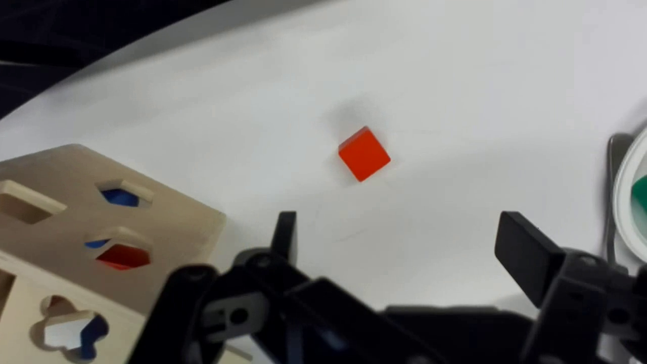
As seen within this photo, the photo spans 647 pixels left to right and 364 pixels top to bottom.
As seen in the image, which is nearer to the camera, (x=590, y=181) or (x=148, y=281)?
(x=148, y=281)

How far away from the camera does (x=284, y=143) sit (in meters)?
0.304

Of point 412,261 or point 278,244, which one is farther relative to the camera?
point 412,261

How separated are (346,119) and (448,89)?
0.269 feet

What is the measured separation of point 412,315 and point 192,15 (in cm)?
27.7

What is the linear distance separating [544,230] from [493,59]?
0.153m

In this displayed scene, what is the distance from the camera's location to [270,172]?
12.27 inches

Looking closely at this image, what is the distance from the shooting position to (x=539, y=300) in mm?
129

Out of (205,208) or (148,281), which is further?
(205,208)

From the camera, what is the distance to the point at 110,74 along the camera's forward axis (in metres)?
0.293

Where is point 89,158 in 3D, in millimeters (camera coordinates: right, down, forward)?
(-190, -20, 299)

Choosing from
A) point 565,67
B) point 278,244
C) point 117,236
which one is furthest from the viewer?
point 565,67

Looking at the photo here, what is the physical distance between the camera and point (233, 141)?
1.000 feet

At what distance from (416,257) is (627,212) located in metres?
0.168

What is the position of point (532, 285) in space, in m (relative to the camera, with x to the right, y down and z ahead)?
(0.074, 0.037, 0.133)

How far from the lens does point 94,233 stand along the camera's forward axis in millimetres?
234

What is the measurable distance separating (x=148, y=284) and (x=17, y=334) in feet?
0.243

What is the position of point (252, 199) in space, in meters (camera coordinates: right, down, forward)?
(-0.063, 0.015, 0.319)

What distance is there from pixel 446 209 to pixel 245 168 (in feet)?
0.571

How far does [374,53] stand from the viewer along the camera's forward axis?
0.929 ft

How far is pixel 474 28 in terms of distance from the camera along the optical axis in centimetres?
27.6

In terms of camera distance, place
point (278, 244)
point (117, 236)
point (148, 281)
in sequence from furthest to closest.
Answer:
point (117, 236) > point (148, 281) > point (278, 244)

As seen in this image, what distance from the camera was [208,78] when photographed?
11.47 inches
